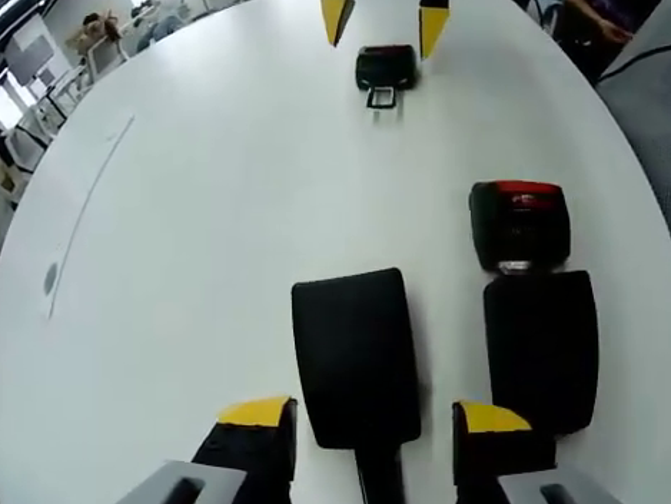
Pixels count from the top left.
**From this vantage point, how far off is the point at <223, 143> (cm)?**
23.9 cm.

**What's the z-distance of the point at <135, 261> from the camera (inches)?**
Close to 8.2 in.

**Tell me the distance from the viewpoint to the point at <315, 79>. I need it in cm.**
It's about 25.4 cm away.

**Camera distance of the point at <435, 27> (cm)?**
Maybe 18.4 cm.

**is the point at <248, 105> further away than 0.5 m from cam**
no

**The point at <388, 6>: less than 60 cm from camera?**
yes

